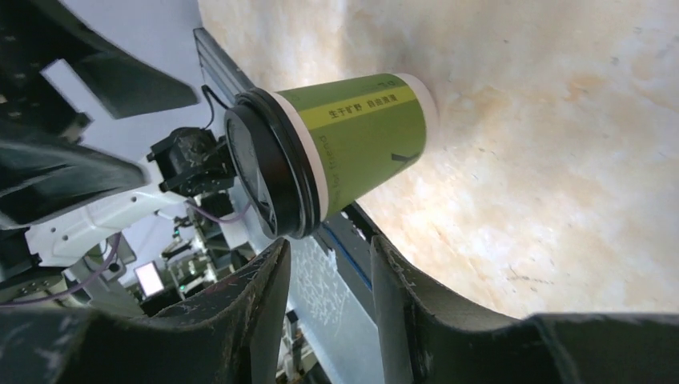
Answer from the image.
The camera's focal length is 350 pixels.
<question>Which one is more in the foreground, the cup at (x=361, y=137) or the spot at pixel (x=238, y=194)?
Options: the cup at (x=361, y=137) | the spot at pixel (x=238, y=194)</question>
<answer>the cup at (x=361, y=137)</answer>
<question>I'd like the distance from the camera to the spot at pixel (x=663, y=276).
Options: 321 millimeters | 149 millimeters</question>
<answer>149 millimeters</answer>
<question>Find the depth of the spot at pixel (x=402, y=114).
Options: 206 millimeters | 356 millimeters</question>
<answer>206 millimeters</answer>
<question>Let me know whether the spot at pixel (x=169, y=86) is farther from the camera than 590 millimeters.
Options: No | Yes</question>
<answer>No</answer>
<question>Looking at this photo, what's the depth of the spot at pixel (x=640, y=161)?
Options: 140 millimeters | 72 millimeters | 523 millimeters | 270 millimeters</question>
<answer>140 millimeters</answer>
<question>I need to know which of the spot at pixel (x=264, y=329) and the spot at pixel (x=279, y=138) is farther from the camera.
Options: the spot at pixel (x=279, y=138) | the spot at pixel (x=264, y=329)</question>
<answer>the spot at pixel (x=279, y=138)</answer>
<question>How far from the spot at pixel (x=279, y=138) is the cup at (x=361, y=137)?
Options: 95 millimeters | 46 millimeters | 405 millimeters | 197 millimeters</question>
<answer>46 millimeters</answer>
